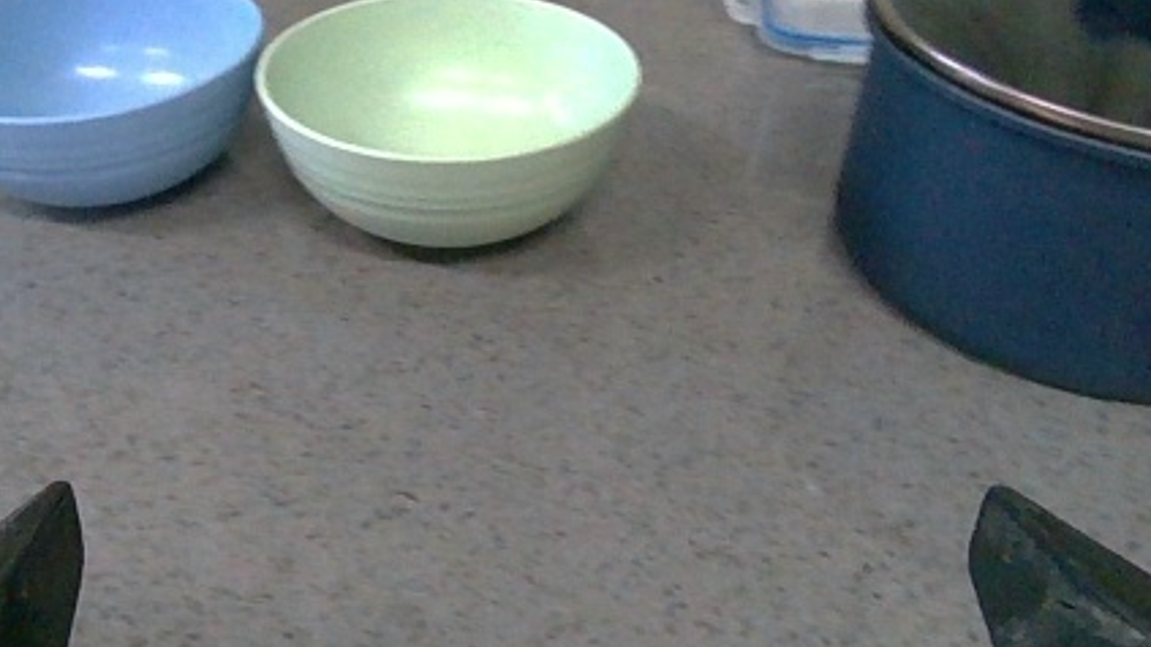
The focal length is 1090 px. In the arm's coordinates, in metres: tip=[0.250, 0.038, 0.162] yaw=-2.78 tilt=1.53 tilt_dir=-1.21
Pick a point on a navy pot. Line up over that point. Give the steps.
Navy pot: pixel (1106, 265)
Spot straight below the gripper: below the image
Gap right in the image ≈ 0.172 m
Gap up in the image ≈ 0.170 m
Image right, in the arm's axes = (cos(yaw), sin(yaw)) = (cos(-2.78), sin(-2.78)) = (-0.935, -0.354)
Image up, in the arm's axes = (-sin(yaw), cos(yaw)) = (0.354, -0.935)
Move = gap right * image right + gap up * image up = 0.172 * (-0.935, -0.354) + 0.170 * (0.354, -0.935) = (-0.101, -0.220) m
New position = tip + move = (0.250, 0.038) + (-0.101, -0.220) = (0.149, -0.182) m
Distance to move = sqrt((-0.101)^2 + (-0.220)^2) = 0.242 m
Lined up before the move (within 0.02 m)? 0.242 >= 0.02, so no
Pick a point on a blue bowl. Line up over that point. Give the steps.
Blue bowl: pixel (82, 88)
Spot straight below the gripper: below the image
Gap right in the image ≈ -0.151 m
Gap up in the image ≈ 0.349 m
Image right, in the arm's axes = (cos(yaw), sin(yaw)) = (cos(-2.78), sin(-2.78)) = (-0.935, -0.354)
Image up, in the arm's axes = (-sin(yaw), cos(yaw)) = (0.354, -0.935)
Move = gap right * image right + gap up * image up = -0.151 * (-0.935, -0.354) + 0.349 * (0.354, -0.935) = (0.265, -0.273) m
New position = tip + move = (0.250, 0.038) + (0.265, -0.273) = (0.515, -0.235) m
Distance to move = sqrt(0.265^2 + (-0.273)^2) = 0.380 m
Lined up before the move (within 0.02 m)? 0.380 >= 0.02, so no
